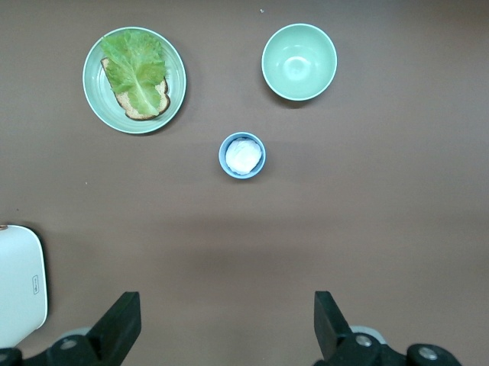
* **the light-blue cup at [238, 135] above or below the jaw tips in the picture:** above
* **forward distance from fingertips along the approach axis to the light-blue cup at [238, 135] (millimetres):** 374
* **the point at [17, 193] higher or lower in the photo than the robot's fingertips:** higher
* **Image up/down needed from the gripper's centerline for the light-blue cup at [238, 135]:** up
